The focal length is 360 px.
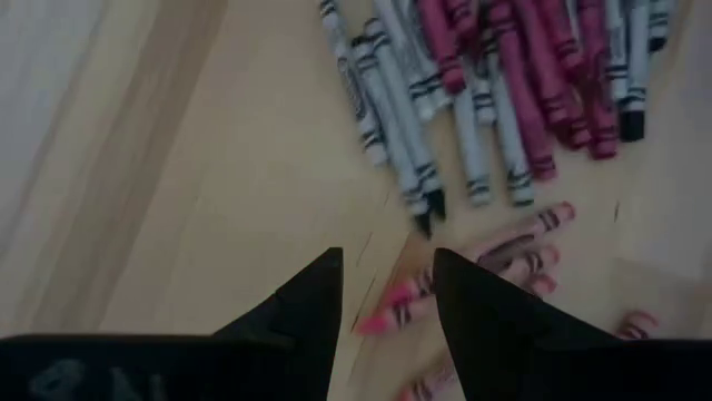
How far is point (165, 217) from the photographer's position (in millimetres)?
154

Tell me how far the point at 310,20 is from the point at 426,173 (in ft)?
0.281

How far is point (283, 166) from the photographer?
0.157 meters

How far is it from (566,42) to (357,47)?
0.295ft

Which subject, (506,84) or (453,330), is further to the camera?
(506,84)

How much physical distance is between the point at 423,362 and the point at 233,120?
0.134m

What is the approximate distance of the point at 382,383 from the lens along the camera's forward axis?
15.4 centimetres

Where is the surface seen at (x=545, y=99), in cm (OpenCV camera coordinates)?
(8.1, -4.5, 15.5)

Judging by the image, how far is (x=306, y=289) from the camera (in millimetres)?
76

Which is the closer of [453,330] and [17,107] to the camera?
[453,330]

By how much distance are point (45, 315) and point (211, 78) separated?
12.3cm

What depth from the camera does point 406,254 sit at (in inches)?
6.20

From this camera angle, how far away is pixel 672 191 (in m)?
0.164

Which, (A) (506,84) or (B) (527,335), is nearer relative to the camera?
(B) (527,335)

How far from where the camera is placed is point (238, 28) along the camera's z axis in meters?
0.159

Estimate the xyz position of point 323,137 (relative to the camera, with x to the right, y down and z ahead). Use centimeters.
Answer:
(-1.6, -2.9, 15.8)

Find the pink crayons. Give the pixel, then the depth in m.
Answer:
[505, 241], 0.155 m

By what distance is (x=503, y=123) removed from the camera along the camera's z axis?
156mm
